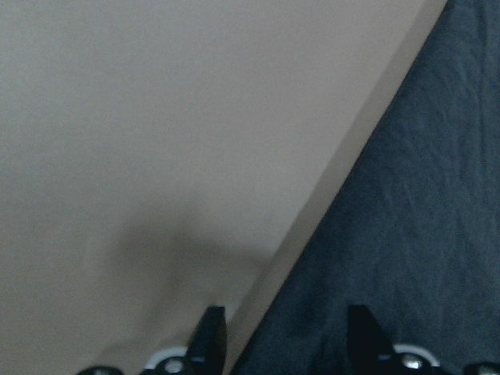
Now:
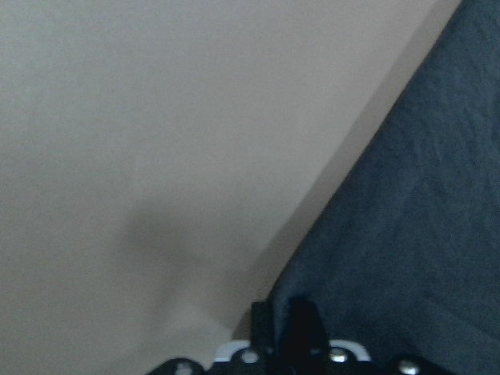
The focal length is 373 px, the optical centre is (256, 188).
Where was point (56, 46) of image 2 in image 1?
out of view
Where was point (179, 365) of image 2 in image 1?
on the gripper
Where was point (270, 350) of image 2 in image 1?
on the gripper
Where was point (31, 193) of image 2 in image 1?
out of view
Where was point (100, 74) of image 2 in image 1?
out of view
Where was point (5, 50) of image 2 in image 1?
out of view
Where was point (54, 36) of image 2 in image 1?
out of view
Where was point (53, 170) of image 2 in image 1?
out of view
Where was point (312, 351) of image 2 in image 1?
on the gripper
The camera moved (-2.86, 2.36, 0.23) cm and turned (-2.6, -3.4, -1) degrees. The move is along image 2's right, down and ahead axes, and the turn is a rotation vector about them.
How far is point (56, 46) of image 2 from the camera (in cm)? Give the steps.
Match in image 1: out of view, so can't triangulate
Depth by eye: about 13.6 cm
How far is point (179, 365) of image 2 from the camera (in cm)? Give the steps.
Match in image 1: it moves with the camera, so can't triangulate
Depth by eye: about 10.2 cm
